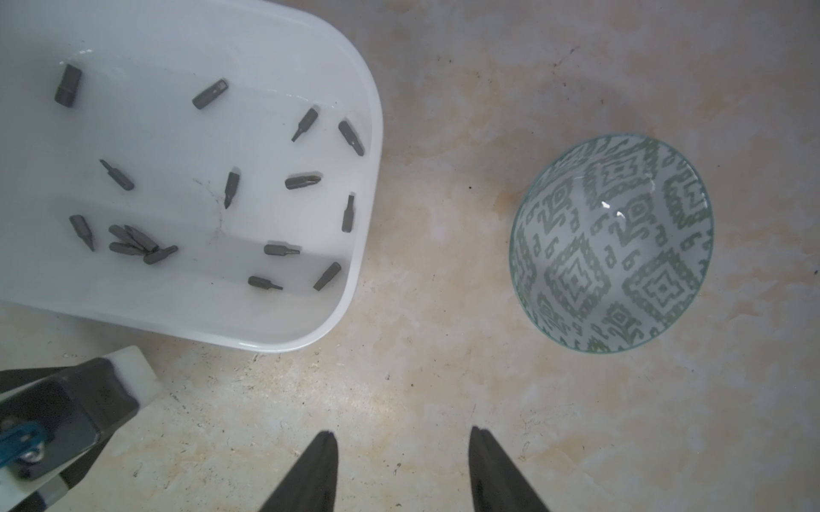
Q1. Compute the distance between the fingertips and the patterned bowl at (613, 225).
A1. Distance is 20.3 centimeters.

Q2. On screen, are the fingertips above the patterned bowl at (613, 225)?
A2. No.

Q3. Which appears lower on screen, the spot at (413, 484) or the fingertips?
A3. In the camera image, the spot at (413, 484) appears lower than the fingertips.

